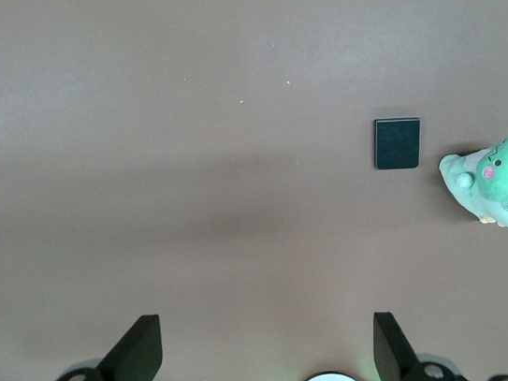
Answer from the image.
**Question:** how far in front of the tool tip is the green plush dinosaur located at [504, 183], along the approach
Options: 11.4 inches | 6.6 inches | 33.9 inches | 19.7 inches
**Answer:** 11.4 inches

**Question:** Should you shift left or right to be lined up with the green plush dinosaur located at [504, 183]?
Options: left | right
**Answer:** right

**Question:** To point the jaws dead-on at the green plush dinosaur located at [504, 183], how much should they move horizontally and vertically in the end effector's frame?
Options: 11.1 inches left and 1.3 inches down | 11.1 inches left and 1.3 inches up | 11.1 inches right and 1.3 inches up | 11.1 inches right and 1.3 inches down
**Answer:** 11.1 inches right and 1.3 inches up

